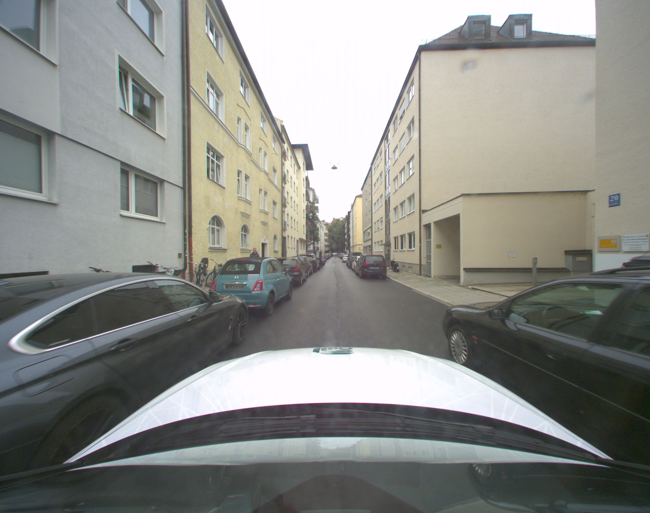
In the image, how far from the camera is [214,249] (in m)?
11.6

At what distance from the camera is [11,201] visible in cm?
430

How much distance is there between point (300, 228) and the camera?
4027 centimetres

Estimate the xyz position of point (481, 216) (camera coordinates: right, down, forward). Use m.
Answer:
(6.81, -1.69, 10.89)

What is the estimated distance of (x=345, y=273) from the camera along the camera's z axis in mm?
19647

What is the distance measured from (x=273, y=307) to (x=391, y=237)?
19871 millimetres

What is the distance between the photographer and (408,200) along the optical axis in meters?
19.2

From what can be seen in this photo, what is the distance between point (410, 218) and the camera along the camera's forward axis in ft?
60.2

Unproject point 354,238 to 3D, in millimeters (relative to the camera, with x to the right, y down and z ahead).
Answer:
(7571, -4917, 73305)

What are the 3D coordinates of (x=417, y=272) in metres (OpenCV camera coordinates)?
(6.13, 1.19, 17.00)

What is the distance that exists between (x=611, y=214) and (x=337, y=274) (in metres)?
15.0

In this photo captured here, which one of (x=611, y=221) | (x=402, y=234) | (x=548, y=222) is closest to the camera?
(x=611, y=221)

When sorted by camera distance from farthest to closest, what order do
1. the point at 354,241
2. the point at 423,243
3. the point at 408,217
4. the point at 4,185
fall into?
the point at 354,241 → the point at 408,217 → the point at 423,243 → the point at 4,185

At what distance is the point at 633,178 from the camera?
478cm

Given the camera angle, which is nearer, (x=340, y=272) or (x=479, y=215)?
(x=479, y=215)

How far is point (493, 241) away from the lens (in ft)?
35.6

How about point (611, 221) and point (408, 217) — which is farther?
point (408, 217)

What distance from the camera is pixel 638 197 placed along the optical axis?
15.4ft

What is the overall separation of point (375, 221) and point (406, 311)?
2824 centimetres

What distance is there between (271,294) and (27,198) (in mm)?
4985

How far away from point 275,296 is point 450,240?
458 inches

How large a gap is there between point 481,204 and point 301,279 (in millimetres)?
8977

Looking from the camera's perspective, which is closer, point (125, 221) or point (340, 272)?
point (125, 221)
